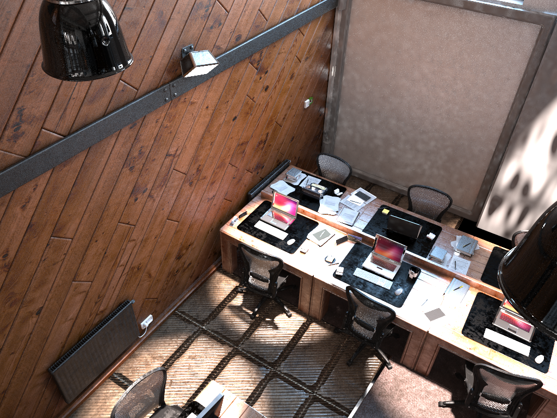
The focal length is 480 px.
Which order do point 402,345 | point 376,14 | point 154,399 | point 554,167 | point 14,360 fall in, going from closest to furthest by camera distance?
1. point 14,360
2. point 154,399
3. point 402,345
4. point 554,167
5. point 376,14

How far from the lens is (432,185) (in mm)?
7610

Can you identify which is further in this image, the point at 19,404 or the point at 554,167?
the point at 554,167

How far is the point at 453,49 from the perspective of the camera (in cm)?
631

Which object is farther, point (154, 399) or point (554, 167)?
point (554, 167)

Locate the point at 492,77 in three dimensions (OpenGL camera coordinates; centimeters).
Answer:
(277, 170, -623)

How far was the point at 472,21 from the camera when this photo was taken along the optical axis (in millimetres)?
6004

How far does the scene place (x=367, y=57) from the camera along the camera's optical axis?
23.1ft

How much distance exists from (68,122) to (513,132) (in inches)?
206

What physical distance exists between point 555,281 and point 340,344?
4.64 m

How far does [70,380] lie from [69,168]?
2225 mm

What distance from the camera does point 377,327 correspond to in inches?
201

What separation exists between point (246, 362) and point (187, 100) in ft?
9.73

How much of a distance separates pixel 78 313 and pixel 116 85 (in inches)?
86.2

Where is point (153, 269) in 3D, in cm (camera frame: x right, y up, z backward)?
(-140, -67, -539)

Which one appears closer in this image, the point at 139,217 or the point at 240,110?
the point at 139,217

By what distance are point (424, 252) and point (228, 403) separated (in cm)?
296

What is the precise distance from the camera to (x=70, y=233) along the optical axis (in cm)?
414

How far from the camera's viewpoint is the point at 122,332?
5177 mm

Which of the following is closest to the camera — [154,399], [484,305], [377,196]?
[154,399]

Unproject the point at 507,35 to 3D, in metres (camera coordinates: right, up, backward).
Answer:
(2.79, 2.11, -5.87)

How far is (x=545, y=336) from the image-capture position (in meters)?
5.00

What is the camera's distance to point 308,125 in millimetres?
7501
